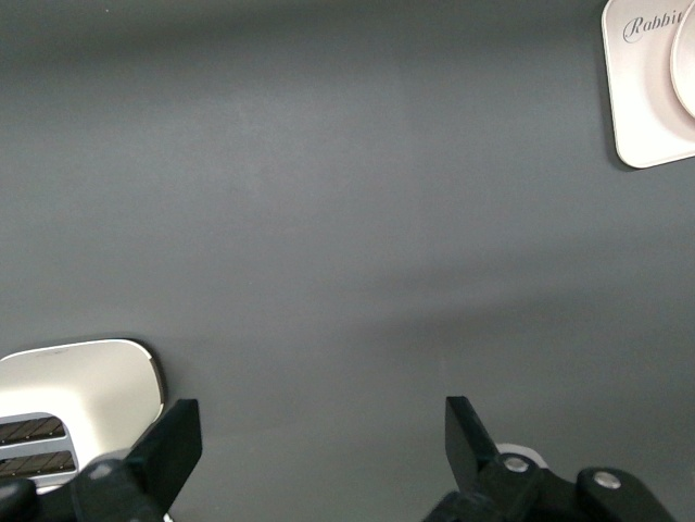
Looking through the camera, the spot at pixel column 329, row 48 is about 52.7 cm away.
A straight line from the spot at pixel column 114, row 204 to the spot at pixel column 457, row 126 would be 46.6 cm long.
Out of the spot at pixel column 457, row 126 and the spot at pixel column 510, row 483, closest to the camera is the spot at pixel column 510, row 483.
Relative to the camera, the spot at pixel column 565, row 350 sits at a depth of 60.1 cm.
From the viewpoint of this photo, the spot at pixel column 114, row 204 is 55.9 cm away.
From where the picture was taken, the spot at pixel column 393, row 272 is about 57.9 cm away.
